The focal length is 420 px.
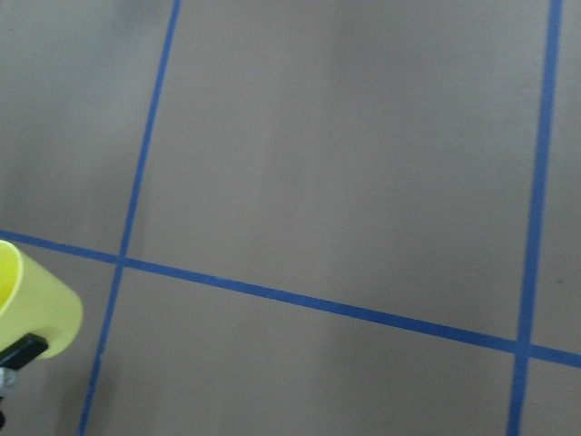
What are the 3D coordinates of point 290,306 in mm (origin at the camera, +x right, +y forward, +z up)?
(0, 394, -85)

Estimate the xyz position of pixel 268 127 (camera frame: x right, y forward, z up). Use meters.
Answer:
(-0.023, 0.436, 0.093)

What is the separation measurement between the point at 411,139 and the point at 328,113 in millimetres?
86

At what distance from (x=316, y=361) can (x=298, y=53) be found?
0.310m

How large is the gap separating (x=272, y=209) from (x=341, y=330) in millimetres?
133

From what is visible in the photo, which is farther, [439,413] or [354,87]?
[354,87]

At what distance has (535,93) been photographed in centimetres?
36.1

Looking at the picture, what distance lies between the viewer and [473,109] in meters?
0.375

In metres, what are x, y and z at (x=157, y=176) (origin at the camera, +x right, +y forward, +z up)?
(-0.149, 0.468, 0.044)

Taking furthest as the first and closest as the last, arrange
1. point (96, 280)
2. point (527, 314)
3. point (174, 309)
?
point (96, 280) > point (174, 309) > point (527, 314)

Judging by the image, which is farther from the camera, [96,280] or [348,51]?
[96,280]

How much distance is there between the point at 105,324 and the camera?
453 mm

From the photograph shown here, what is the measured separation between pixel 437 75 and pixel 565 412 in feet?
0.978

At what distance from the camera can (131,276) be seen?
454 millimetres

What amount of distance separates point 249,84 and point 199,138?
3.16 inches

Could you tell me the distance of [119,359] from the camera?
440 mm

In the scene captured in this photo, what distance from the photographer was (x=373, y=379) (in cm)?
35.9

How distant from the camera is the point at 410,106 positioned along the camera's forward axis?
39.3cm

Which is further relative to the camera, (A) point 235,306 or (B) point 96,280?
(B) point 96,280

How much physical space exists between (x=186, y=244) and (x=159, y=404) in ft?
0.527

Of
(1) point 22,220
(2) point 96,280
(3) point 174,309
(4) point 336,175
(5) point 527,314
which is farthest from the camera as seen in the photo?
(1) point 22,220

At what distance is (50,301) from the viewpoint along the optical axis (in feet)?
0.992

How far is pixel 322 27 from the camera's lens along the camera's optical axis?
1.439 feet
